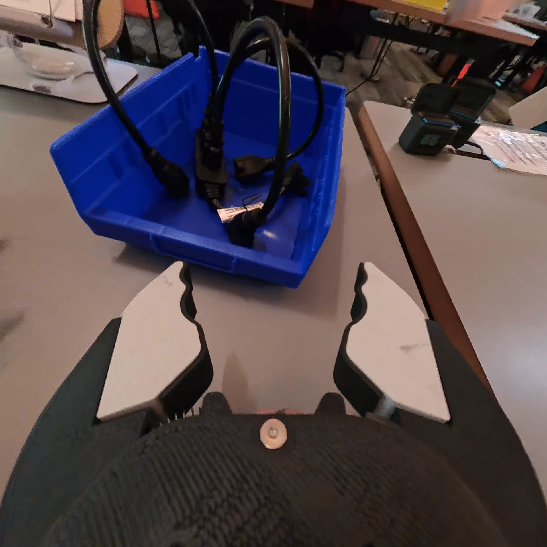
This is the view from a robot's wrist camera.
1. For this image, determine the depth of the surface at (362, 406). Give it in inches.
2.7 in
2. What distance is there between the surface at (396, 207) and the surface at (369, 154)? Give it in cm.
17.8 cm
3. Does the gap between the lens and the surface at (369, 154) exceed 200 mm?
Yes
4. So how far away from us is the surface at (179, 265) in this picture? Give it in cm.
11.6 cm
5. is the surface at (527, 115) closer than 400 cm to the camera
Yes
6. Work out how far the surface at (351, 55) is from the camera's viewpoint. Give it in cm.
317.4 cm
